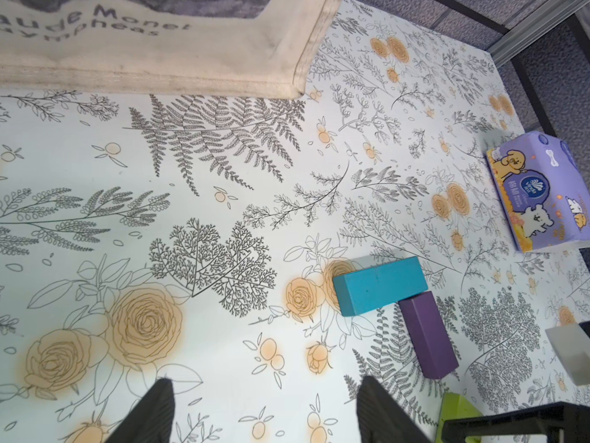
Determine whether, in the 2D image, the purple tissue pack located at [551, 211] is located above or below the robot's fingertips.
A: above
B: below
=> A
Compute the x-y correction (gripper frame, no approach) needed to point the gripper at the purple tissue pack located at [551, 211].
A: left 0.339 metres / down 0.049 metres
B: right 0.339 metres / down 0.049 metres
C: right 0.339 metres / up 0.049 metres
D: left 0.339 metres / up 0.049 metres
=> B
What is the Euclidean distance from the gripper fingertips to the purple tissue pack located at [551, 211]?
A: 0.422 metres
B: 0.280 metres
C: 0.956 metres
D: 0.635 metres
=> A
